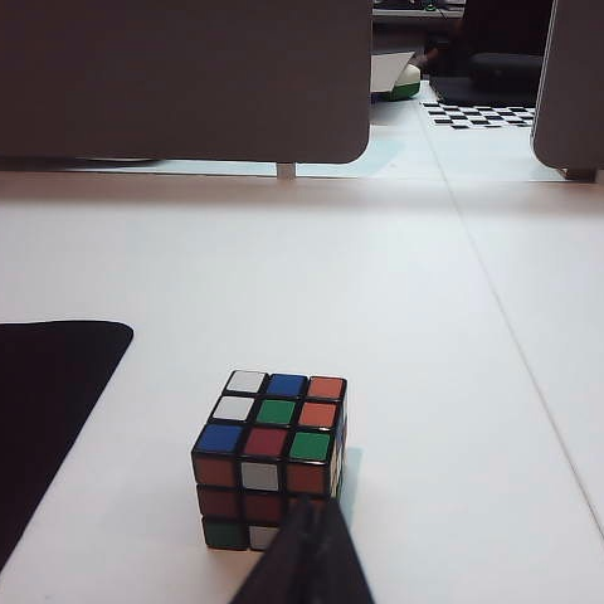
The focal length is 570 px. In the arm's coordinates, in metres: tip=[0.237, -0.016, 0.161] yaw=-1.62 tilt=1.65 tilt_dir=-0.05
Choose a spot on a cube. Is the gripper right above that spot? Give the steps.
Cube: at (274, 454)
Going straight down, the gripper lands: below the picture
Offset right in the picture ≈ -0.030 m
Offset up in the picture ≈ 0.110 m
Picture right, in the arm's axes = (cos(yaw), sin(yaw)) = (cos(-1.62), sin(-1.62)) = (-0.049, -0.999)
Picture up, in the arm's axes = (-sin(yaw), cos(yaw)) = (0.999, -0.049)
Move = offset right × picture right + offset up × picture up = -0.030 × (-0.049, -0.999) + 0.110 × (0.999, -0.049) = (0.111, 0.025) m
Goal = tip + move = (0.237, -0.016) + (0.111, 0.025) = (0.348, 0.009) m
Length of the move = √(0.111² + 0.025²) = 0.114 m
Lined up (within 0.02 m)? 0.114 ≥ 0.02, so no
